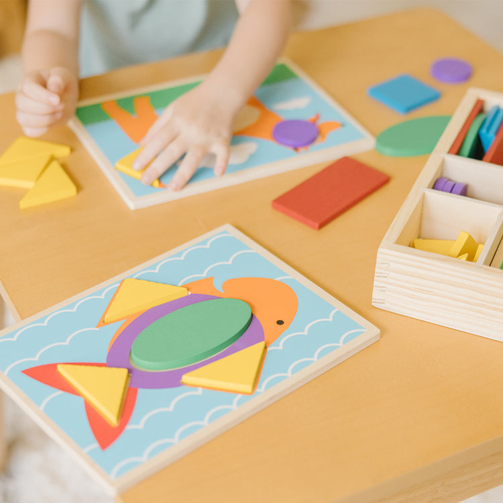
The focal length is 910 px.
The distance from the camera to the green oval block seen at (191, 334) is 0.617 m.
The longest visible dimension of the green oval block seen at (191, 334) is 0.087 m.
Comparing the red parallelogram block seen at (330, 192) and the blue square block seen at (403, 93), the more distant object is the blue square block.
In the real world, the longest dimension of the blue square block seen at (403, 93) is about 0.071 m.
